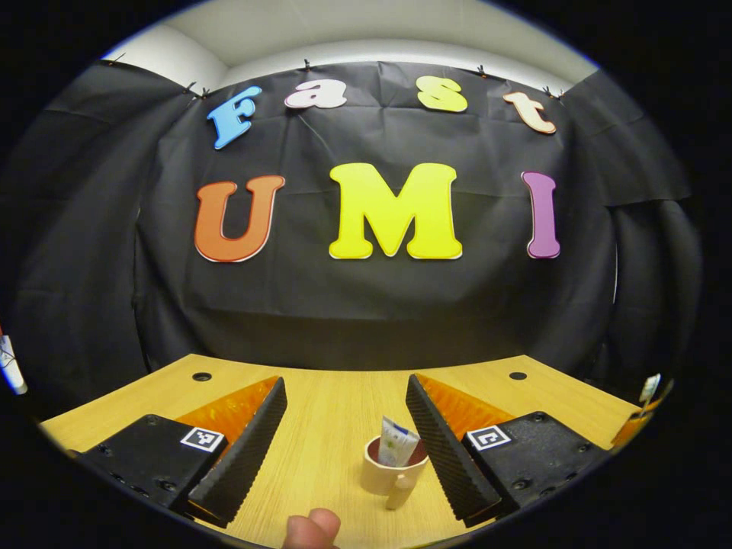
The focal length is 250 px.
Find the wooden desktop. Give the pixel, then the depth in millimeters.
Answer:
(330, 403), 403 millimeters

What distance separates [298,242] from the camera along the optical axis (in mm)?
590

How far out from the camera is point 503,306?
0.601 meters

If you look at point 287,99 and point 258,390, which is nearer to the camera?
point 258,390

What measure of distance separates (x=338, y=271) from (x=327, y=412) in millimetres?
369

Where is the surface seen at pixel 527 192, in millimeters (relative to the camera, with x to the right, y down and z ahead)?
(491, -282, 581)

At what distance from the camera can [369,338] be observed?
0.600 m

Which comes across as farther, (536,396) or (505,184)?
(505,184)

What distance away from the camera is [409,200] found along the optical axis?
0.599 meters

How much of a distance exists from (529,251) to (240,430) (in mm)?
738

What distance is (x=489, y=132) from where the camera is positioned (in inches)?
24.20

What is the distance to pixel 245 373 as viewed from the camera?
0.498 meters

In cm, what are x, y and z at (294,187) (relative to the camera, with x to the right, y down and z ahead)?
(-18.5, -26.2, 59.0)

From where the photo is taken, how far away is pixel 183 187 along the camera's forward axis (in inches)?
22.01

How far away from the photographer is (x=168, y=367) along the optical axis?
0.430m

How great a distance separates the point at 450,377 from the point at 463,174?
2.004 feet

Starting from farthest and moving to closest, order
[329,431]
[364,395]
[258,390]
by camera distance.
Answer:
[364,395]
[329,431]
[258,390]

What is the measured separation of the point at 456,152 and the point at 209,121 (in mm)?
884
